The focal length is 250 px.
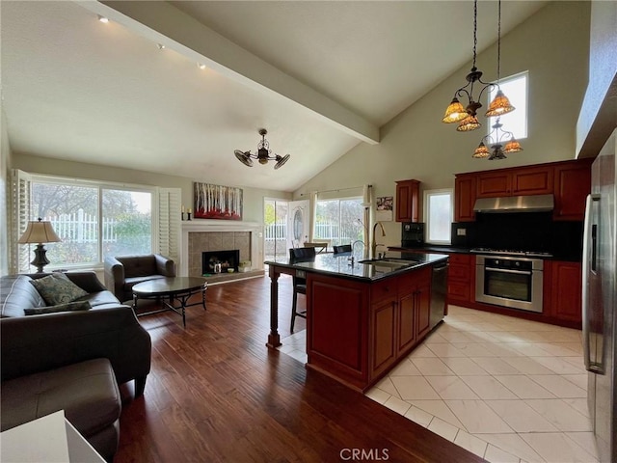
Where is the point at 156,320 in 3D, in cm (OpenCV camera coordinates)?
(-208, 122, 348)

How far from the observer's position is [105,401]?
4.30 ft

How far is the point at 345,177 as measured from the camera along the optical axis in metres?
6.50

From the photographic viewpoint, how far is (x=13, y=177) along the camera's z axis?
3.55 meters

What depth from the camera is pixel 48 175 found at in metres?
4.09

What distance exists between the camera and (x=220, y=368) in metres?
2.30

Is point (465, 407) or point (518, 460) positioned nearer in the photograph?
point (518, 460)

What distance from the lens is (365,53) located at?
362cm

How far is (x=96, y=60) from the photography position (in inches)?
112

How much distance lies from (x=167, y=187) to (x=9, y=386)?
4593 mm

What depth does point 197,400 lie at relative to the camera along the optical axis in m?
1.89

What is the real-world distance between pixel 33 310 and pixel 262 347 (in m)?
1.84

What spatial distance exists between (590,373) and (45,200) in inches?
265

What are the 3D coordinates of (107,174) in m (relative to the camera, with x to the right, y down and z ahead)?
(-3.71, -1.06, 4.70)

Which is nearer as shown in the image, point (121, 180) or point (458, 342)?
point (458, 342)

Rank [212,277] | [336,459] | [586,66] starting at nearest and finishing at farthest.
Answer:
[336,459] → [586,66] → [212,277]

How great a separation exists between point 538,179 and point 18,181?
24.5ft

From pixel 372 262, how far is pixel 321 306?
0.91 metres

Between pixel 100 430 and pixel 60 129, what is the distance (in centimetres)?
426

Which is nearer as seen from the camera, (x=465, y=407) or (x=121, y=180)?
(x=465, y=407)

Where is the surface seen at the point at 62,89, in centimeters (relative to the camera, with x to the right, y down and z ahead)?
(-297, -172, 308)

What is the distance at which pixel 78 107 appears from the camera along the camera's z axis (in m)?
3.39

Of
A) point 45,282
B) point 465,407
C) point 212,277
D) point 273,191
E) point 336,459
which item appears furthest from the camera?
point 273,191
